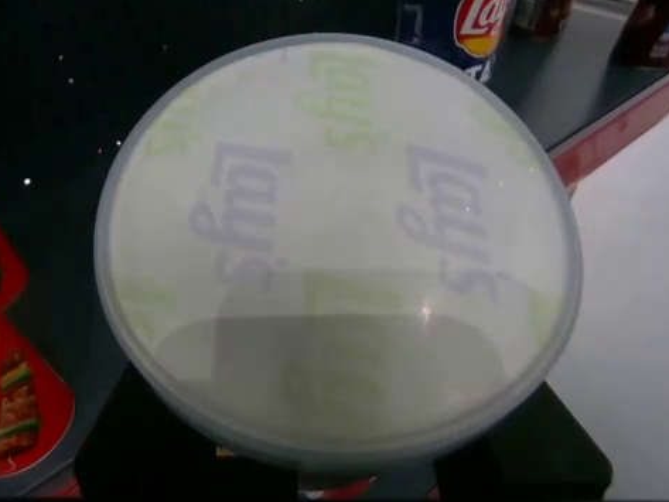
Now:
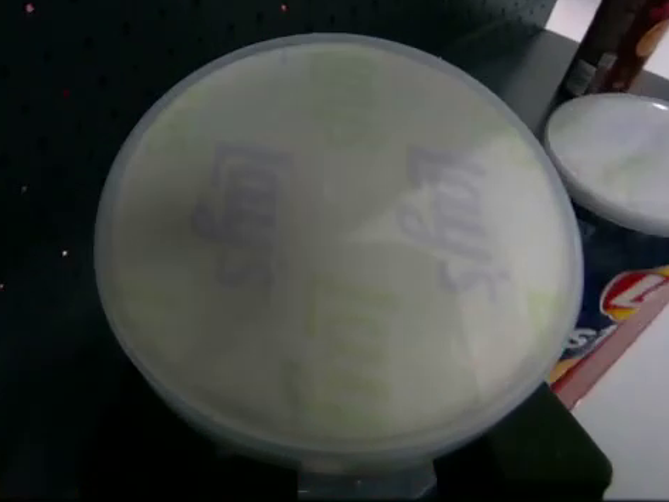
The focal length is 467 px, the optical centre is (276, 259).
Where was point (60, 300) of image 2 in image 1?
[84, 171]
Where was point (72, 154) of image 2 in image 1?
[96, 41]
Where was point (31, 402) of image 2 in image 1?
[59, 232]
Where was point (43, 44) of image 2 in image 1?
out of view
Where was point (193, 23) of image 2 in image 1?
out of view
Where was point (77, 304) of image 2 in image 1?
[98, 174]
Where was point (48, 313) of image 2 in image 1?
[75, 179]
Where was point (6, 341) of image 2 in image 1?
[41, 197]
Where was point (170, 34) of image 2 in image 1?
out of view
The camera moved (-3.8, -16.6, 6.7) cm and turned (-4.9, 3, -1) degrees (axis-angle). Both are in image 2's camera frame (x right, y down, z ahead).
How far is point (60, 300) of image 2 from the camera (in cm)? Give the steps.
Match in image 1: (84, 171)
Lens distortion: small
Without the rotation = (84, 171) rotated by (4.9, -3, 1) degrees = (52, 122)
Parallax in y = 122 - 300 = -178 px
Pixels from centre = 122 - 259 = -137 px
Depth = (focal length * move down - pixels from centre * move ahead) / parallax = (467 * (-16.6) - (-137) * 6.7) / (-178) = (-7752.2 - (-917.9)) / (-178) = -6834.3 / (-178) = 38.4 cm
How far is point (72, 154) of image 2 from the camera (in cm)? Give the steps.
Match in image 1: (96, 41)
Lens distortion: small
Without the rotation = (96, 41) rotated by (4.9, -3, 1) degrees = (63, -19)
Parallax in y = -19 - 154 = -173 px
Pixels from centre = -19 - 259 = -278 px
Depth = (focal length * move down - pixels from centre * move ahead) / parallax = (467 * (-16.6) - (-278) * 6.7) / (-173) = (-7752.2 - (-1862.6)) / (-173) = -5889.6 / (-173) = 34.0 cm
